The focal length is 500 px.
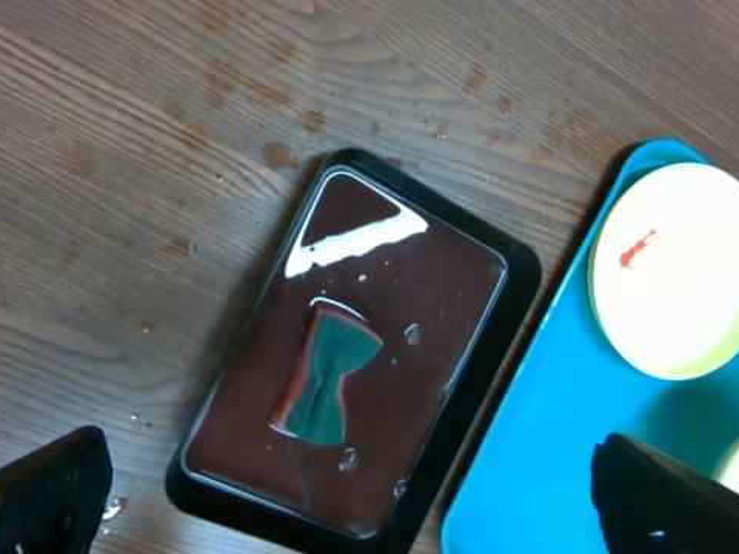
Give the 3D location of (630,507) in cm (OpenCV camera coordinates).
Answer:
(4.4, 3.9, 8.5)

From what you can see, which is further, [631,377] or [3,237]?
[631,377]

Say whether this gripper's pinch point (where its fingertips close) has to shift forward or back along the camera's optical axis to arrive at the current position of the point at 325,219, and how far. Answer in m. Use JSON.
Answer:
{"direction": "forward", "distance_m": 0.273}

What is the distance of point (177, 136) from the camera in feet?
1.118

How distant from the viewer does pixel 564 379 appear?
0.435m

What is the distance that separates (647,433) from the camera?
463 mm

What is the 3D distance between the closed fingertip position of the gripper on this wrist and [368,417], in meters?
0.304

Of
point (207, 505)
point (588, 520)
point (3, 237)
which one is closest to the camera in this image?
point (3, 237)

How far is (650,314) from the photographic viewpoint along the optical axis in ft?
1.474

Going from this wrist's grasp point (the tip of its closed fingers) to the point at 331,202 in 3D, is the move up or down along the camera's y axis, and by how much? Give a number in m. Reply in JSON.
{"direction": "up", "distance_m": 0.089}

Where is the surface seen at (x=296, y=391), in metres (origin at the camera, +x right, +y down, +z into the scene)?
(-0.055, 0.086, 0.372)

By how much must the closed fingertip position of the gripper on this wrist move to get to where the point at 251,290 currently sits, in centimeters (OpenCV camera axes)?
(-8.2, -2.4, 26.7)

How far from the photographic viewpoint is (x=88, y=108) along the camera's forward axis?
32.5 cm

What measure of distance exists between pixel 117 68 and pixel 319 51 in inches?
5.46

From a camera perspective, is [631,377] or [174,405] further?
[631,377]

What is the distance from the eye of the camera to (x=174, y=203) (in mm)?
344

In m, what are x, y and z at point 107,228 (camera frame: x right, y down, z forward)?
(-0.179, -0.033, 0.333)

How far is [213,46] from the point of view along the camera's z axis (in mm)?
343

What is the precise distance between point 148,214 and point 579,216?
34.3cm

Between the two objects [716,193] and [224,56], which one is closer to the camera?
[224,56]

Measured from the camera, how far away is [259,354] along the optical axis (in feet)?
1.191

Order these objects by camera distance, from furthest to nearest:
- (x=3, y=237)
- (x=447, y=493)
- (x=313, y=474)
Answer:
(x=447, y=493) > (x=313, y=474) > (x=3, y=237)

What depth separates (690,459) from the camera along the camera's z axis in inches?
18.83

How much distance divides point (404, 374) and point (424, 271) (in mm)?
83

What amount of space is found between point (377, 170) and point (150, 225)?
0.549 feet

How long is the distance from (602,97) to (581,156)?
0.053 metres

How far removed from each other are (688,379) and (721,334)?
1.95 inches
